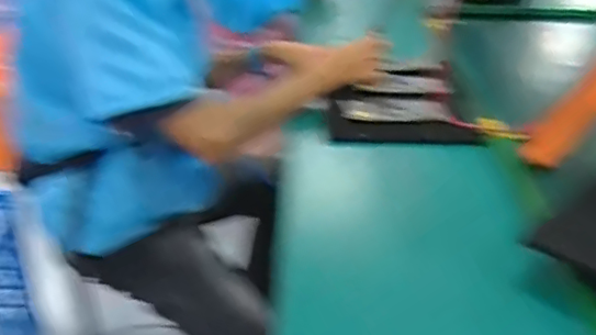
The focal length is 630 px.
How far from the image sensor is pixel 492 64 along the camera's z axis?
136.7cm

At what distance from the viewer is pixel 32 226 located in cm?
141.4

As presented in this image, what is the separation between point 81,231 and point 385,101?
20.69 inches

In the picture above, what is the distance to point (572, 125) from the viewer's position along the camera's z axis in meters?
0.78

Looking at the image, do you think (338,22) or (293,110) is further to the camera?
(338,22)

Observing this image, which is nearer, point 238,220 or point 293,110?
point 293,110

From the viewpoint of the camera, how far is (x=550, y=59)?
1.34 m

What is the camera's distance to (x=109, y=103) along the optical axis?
2.837 feet

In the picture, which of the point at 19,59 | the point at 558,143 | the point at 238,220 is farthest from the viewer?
the point at 238,220

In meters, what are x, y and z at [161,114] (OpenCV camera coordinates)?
(-0.197, -0.076, 0.915)

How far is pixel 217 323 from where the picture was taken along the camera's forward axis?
108.1 cm

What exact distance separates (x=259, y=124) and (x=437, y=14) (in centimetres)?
62.0

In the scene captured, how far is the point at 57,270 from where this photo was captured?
1.56m

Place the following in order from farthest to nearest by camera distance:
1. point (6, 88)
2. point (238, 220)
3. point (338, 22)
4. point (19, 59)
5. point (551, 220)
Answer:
point (6, 88)
point (338, 22)
point (238, 220)
point (19, 59)
point (551, 220)

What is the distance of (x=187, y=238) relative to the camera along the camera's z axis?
1055 millimetres

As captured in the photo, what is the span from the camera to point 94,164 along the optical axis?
1.00 m

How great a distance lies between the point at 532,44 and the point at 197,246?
84.1cm

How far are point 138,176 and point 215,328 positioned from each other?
29.4cm

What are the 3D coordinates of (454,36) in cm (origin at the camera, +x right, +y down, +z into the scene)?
(34.7, -28.9, 140.0)

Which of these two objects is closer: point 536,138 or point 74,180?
point 536,138

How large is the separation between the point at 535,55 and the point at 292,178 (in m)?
0.71

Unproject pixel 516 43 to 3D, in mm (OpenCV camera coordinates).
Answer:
(473, -268, 1370)

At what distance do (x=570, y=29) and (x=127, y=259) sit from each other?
3.334 feet
